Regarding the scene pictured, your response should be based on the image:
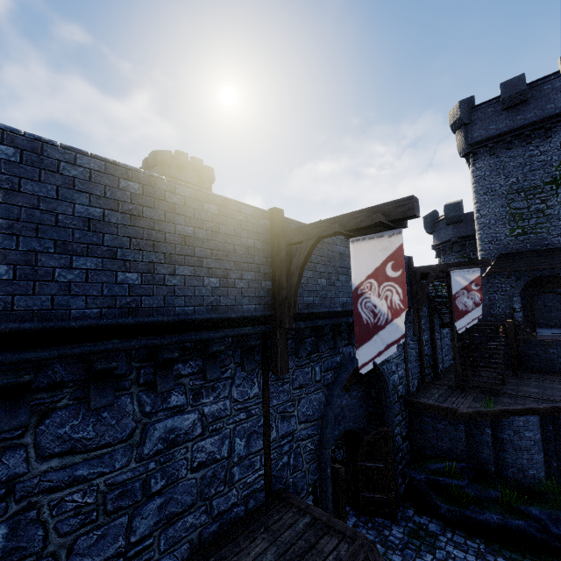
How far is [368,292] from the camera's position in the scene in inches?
222

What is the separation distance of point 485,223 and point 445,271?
1032 centimetres

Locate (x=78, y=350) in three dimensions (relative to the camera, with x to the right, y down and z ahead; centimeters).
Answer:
(-282, 97, 392)

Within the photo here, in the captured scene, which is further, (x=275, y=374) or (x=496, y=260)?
(x=496, y=260)

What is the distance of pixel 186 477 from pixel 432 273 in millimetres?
12619

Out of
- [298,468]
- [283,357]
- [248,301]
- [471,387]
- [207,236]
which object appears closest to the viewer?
[207,236]

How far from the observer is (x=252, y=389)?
22.0 feet

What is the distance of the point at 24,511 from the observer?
146 inches

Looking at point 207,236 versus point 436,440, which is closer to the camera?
point 207,236

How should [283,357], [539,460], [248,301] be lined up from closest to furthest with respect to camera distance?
[248,301] → [283,357] → [539,460]

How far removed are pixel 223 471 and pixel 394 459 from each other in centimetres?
913

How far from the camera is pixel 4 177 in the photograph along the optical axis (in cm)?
347

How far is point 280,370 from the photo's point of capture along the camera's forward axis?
21.3 ft

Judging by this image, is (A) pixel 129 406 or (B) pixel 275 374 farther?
(B) pixel 275 374

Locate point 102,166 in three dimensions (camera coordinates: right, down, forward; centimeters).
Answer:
(-271, -173, 429)

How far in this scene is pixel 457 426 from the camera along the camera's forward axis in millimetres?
12516

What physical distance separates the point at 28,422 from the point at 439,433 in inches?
593

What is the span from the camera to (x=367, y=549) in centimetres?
527

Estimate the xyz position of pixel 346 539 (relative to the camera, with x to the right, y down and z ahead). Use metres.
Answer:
(1.30, 5.10, 5.53)

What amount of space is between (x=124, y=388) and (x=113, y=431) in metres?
0.66

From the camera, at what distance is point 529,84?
1897cm

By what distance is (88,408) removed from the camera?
427 centimetres

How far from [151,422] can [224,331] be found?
2012mm
